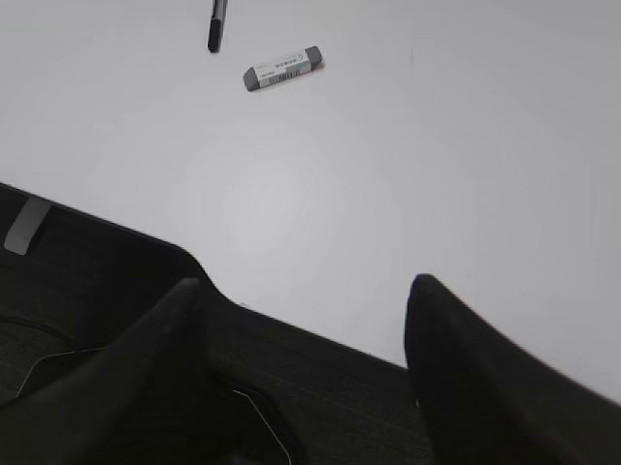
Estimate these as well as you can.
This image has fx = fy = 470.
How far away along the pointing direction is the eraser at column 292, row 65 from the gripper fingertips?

29.1 cm

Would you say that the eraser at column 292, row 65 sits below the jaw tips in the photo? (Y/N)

N

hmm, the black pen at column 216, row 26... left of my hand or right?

Left

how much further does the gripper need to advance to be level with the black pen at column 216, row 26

32.7 cm

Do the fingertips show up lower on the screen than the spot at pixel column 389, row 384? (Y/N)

N

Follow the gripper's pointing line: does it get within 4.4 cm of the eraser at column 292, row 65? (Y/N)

Y

